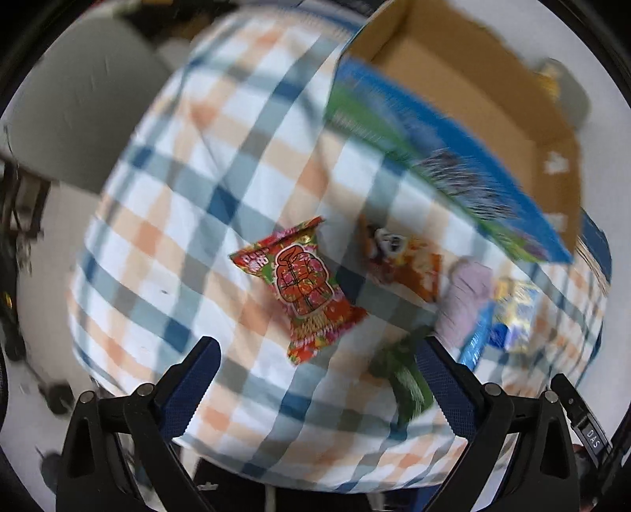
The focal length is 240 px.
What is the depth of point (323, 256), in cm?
22.1
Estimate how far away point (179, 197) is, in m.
0.204
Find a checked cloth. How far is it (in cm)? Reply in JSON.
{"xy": [221, 166], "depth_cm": 20.6}
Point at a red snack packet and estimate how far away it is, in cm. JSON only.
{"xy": [302, 286], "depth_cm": 21.7}
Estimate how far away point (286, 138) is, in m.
0.213
